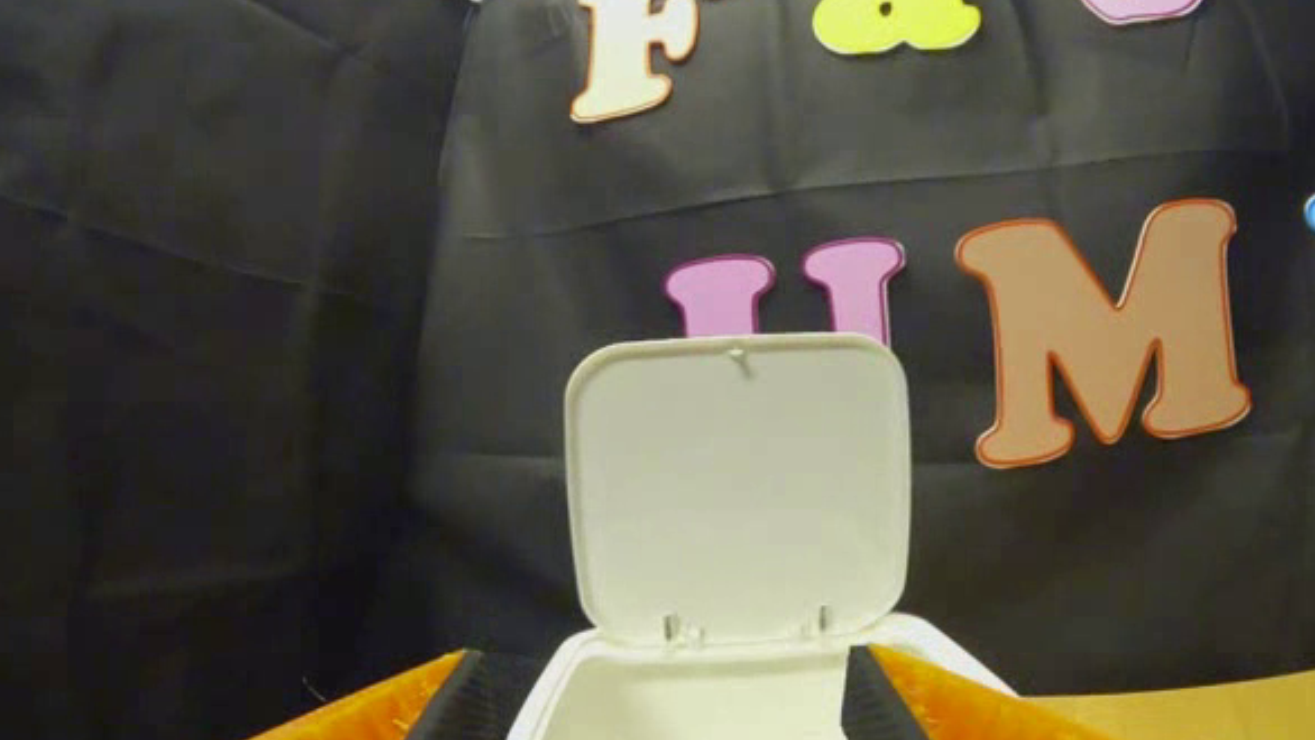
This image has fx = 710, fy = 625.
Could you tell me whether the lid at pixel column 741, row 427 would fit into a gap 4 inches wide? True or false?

false

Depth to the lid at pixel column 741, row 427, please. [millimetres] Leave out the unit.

359

